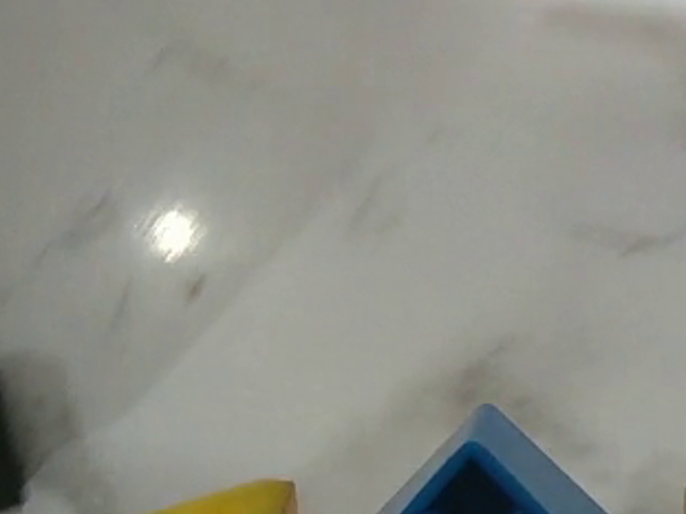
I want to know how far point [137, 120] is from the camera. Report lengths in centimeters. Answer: 18.4 centimeters
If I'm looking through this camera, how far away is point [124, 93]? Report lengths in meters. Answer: 0.185 meters
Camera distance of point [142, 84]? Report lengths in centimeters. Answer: 18.4 centimeters
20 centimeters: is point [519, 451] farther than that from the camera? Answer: no
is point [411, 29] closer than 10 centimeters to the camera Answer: no
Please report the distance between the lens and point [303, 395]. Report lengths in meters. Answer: 0.170 meters
